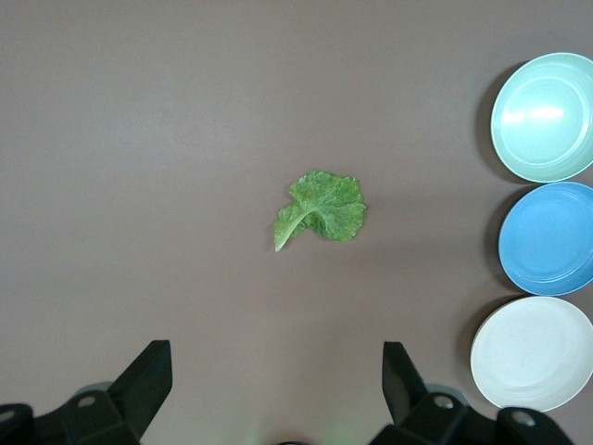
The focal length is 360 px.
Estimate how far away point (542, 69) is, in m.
0.559
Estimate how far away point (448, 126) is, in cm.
59.1
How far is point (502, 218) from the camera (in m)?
0.620
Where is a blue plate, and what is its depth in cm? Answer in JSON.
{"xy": [548, 238], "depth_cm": 62.0}
